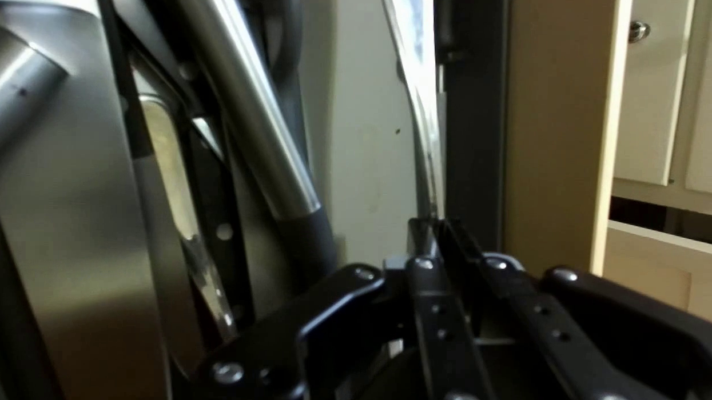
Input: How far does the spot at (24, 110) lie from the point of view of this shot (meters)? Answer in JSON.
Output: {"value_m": 0.12}
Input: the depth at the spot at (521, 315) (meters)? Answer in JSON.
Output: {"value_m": 0.10}
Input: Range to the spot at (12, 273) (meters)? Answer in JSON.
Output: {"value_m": 0.14}
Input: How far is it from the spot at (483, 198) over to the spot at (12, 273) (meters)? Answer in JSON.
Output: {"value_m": 0.21}
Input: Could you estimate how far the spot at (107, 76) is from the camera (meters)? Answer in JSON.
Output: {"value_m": 0.13}
